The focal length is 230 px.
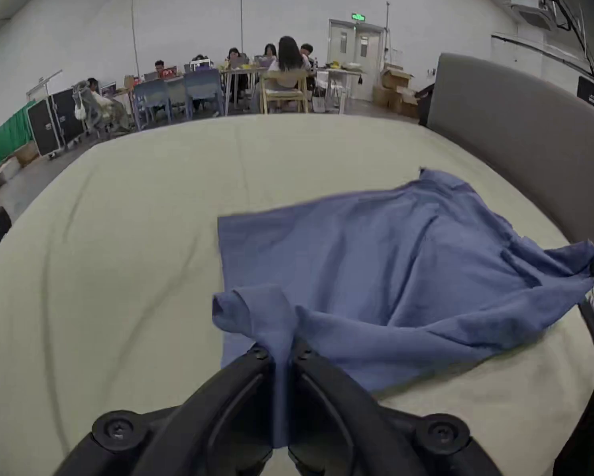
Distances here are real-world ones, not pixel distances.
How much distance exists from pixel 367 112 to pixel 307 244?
480.2 centimetres

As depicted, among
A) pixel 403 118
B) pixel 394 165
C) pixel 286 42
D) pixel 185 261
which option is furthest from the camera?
pixel 403 118

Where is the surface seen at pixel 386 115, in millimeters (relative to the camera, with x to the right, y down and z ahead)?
(1931, -2591, 4168)

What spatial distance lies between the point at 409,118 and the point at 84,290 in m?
5.571

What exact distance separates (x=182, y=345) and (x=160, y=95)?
3528 millimetres

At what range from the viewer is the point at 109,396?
0.152 metres

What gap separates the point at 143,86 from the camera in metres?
2.149

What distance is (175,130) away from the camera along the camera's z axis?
0.868 metres

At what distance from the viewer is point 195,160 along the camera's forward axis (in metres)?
0.582

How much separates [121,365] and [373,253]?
36.6 centimetres

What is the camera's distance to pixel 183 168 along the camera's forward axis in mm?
546

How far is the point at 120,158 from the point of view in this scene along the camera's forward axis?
641 mm

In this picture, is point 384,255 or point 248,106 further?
point 248,106

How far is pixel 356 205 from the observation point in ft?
1.306

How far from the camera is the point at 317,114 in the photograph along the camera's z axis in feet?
3.548

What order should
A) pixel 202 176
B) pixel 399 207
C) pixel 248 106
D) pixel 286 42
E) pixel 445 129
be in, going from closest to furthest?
pixel 399 207
pixel 202 176
pixel 445 129
pixel 286 42
pixel 248 106

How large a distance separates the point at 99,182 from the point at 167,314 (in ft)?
1.907

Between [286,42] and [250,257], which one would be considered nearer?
[250,257]

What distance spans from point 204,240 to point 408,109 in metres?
5.656

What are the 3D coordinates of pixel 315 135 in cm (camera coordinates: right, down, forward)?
(6.9, -36.8, 76.8)

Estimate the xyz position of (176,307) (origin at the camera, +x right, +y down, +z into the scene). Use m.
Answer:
(-0.152, 0.088, 0.254)

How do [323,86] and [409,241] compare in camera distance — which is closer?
[409,241]

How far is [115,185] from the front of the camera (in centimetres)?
48.6
